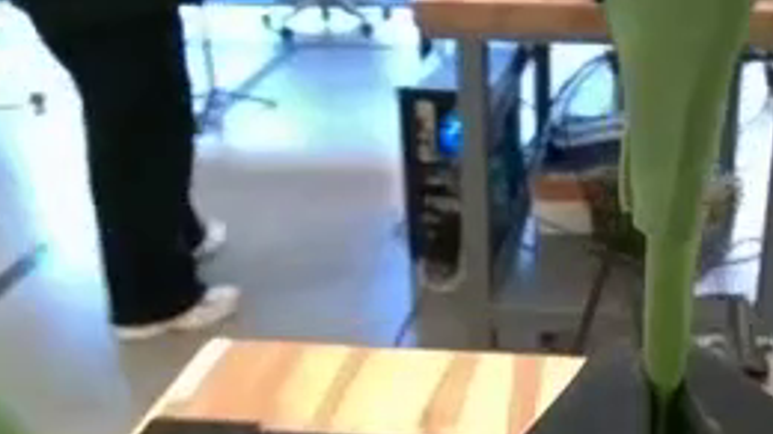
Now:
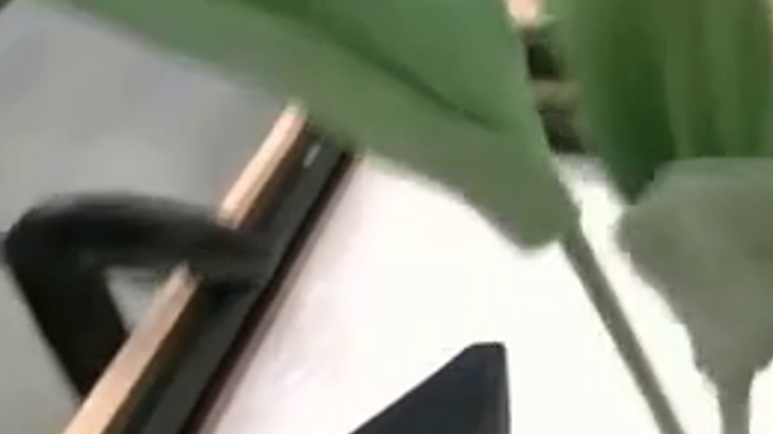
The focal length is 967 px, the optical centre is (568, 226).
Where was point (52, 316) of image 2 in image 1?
out of view
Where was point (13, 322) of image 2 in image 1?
out of view
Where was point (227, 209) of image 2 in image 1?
out of view
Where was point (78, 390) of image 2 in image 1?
out of view
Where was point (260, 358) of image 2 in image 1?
out of view
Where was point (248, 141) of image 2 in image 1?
out of view
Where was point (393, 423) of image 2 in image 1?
on the gripper
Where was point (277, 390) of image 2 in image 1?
out of view
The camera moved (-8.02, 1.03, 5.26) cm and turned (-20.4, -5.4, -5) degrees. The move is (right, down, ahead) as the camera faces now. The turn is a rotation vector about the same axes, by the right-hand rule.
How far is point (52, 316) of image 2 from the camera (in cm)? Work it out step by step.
In image 1: out of view, so can't triangulate
Depth ≈ 37.1 cm
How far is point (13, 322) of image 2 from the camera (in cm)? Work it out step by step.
In image 1: out of view, so can't triangulate
Depth ≈ 142.7 cm
